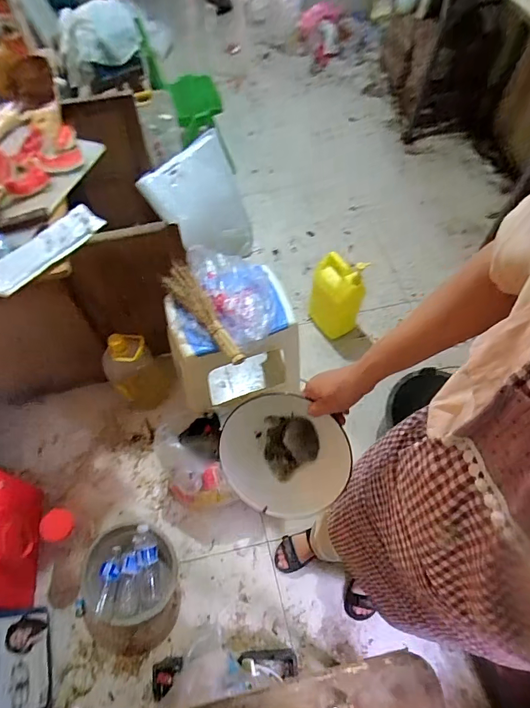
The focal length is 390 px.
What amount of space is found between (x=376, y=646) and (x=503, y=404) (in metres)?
1.171

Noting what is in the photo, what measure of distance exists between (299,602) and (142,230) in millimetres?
1173

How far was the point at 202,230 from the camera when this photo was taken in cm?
180.6

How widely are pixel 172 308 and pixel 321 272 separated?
2.138ft

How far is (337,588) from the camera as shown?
3.608 ft

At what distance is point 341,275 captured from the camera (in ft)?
4.922

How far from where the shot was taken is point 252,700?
41.9 centimetres

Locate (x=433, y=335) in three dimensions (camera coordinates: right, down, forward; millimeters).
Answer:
(190, -10, 463)

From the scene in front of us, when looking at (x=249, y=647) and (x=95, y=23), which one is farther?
(x=95, y=23)

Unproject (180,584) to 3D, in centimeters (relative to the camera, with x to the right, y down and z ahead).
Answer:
(-27.2, 74.4, 110.4)

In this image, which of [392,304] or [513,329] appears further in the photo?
[392,304]

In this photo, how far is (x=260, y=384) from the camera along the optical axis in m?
1.553

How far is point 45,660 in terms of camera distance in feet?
3.194

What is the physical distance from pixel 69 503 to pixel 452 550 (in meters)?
1.296

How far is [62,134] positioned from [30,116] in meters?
0.153

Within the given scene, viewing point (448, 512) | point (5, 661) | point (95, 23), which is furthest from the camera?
point (95, 23)

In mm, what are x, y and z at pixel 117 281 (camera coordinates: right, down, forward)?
(-452, -192, 1230)

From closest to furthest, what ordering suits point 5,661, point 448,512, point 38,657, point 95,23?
point 448,512 → point 5,661 → point 38,657 → point 95,23

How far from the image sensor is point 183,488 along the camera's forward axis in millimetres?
1125

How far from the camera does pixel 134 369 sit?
1372 millimetres

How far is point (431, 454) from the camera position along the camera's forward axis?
29.2 cm

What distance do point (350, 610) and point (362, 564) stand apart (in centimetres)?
53.9

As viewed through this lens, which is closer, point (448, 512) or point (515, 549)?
point (515, 549)
